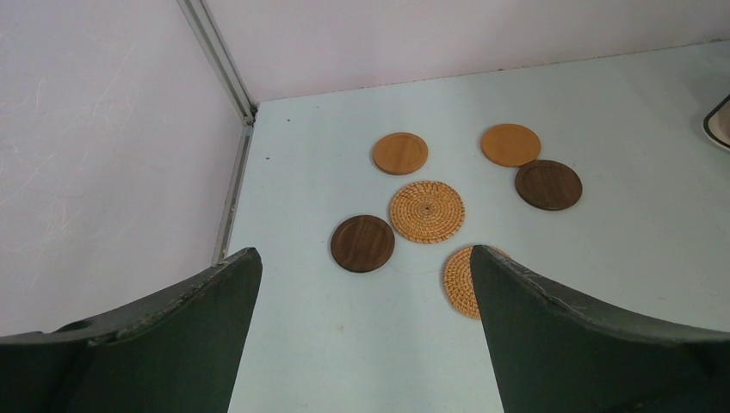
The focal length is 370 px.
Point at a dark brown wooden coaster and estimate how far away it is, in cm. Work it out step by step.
Location: (363, 238)
Opposite edges: (330, 243), (393, 243)
Size in the image = 393 - 330 = 63 px
Real size: about 8.8 cm
Distance = focal length * real size / size in the image = 370 * 8.8 / 63 = 51.7 cm
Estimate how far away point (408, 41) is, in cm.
65.5
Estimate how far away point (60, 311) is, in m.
0.329
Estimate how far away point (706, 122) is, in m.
0.545
